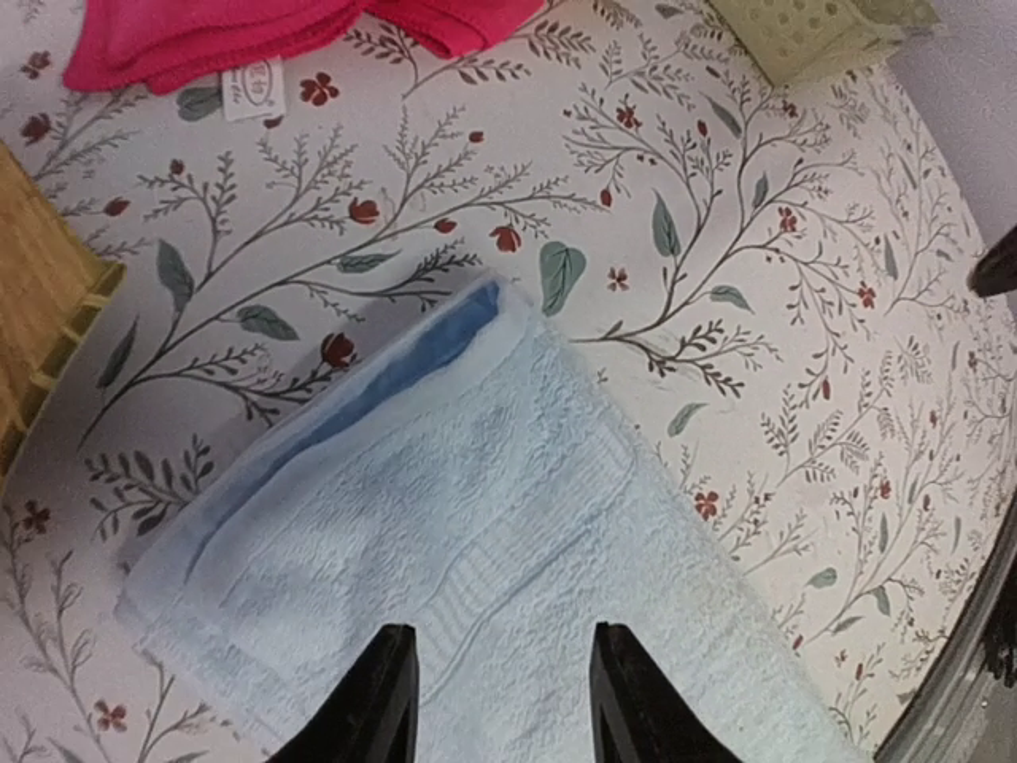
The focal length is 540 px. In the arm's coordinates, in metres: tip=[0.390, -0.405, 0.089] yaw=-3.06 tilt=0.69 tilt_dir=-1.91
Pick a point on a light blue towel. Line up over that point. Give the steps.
Light blue towel: pixel (461, 493)
Where the gripper would land: (431, 575)
Error right in the image ~ 0.010 m
Error up in the image ~ 0.026 m
Image right, in the arm's axes = (cos(yaw), sin(yaw)) = (cos(-3.06), sin(-3.06)) = (-0.997, -0.082)
Image up, in the arm's axes = (-sin(yaw), cos(yaw)) = (0.082, -0.997)
Move = error right * image right + error up * image up = 0.010 * (-0.997, -0.082) + 0.026 * (0.082, -0.997) = (-0.008, -0.027) m
Target = tip + move = (0.390, -0.405) + (-0.008, -0.027) = (0.382, -0.432) m
Distance to move = sqrt((-0.008)**2 + (-0.027)**2) = 0.028 m
Lined up already (within 0.02 m)? 0.028 >= 0.02, so no
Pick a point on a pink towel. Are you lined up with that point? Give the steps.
Pink towel: pixel (161, 43)
Where the gripper would land: (431, 575)
Error right in the image ~ -0.120 m
Error up in the image ~ 0.193 m
Image right, in the arm's axes = (cos(yaw), sin(yaw)) = (cos(-3.06), sin(-3.06)) = (-0.997, -0.082)
Image up, in the arm's axes = (-sin(yaw), cos(yaw)) = (0.082, -0.997)
Move = error right * image right + error up * image up = -0.120 * (-0.997, -0.082) + 0.193 * (0.082, -0.997) = (0.135, -0.183) m
Target = tip + move = (0.390, -0.405) + (0.135, -0.183) = (0.525, -0.588) m
Distance to move = sqrt(0.135**2 + (-0.183)**2) = 0.227 m
Lined up (within 0.02 m)? 0.227 >= 0.02, so no
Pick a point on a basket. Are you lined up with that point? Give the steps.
Basket: pixel (796, 38)
Where the gripper would land: (431, 575)
Error right in the image ~ 0.198 m
Error up in the image ~ 0.270 m
Image right, in the arm's axes = (cos(yaw), sin(yaw)) = (cos(-3.06), sin(-3.06)) = (-0.997, -0.082)
Image up, in the arm's axes = (-sin(yaw), cos(yaw)) = (0.082, -0.997)
Move = error right * image right + error up * image up = 0.198 * (-0.997, -0.082) + 0.270 * (0.082, -0.997) = (-0.175, -0.285) m
Target = tip + move = (0.390, -0.405) + (-0.175, -0.285) = (0.215, -0.690) m
Distance to move = sqrt((-0.175)**2 + (-0.285)**2) = 0.334 m
Lined up (within 0.02 m)? 0.334 >= 0.02, so no
